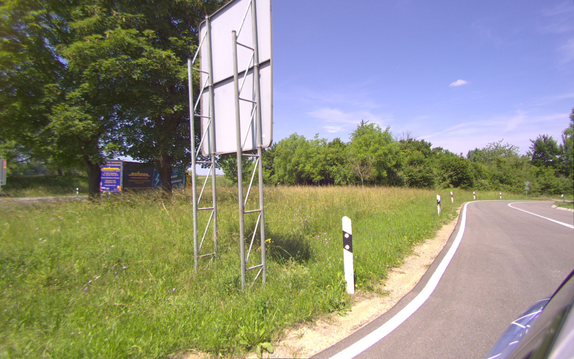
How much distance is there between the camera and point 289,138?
172 feet

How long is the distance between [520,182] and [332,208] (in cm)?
5902

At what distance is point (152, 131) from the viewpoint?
11813 millimetres

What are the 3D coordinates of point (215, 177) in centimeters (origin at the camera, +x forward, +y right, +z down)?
(545, -124, 2)

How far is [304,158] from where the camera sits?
44.2 meters

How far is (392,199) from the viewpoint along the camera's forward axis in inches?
729

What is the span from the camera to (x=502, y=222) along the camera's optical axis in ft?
37.9

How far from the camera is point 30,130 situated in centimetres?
1443

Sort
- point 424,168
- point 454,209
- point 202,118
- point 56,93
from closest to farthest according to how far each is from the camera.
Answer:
1. point 202,118
2. point 56,93
3. point 454,209
4. point 424,168

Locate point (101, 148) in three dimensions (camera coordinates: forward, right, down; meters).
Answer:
(11.41, -6.97, -1.03)

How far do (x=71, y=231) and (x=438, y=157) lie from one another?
5678cm

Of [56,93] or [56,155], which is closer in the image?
[56,93]

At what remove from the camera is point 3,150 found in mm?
36846

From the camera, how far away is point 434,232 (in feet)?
31.1

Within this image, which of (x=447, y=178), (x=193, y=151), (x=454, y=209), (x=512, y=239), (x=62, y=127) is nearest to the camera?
(x=193, y=151)

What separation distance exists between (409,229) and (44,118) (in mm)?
14560

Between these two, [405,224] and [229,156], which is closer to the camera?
[405,224]

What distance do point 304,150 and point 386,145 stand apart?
1239 centimetres

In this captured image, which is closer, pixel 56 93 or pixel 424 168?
pixel 56 93

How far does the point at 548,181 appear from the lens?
54.9 meters

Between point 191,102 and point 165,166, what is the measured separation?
34.9 ft

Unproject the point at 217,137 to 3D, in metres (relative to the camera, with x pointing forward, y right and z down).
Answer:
(5.48, -1.21, -0.69)

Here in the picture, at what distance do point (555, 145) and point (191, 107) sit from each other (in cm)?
7761
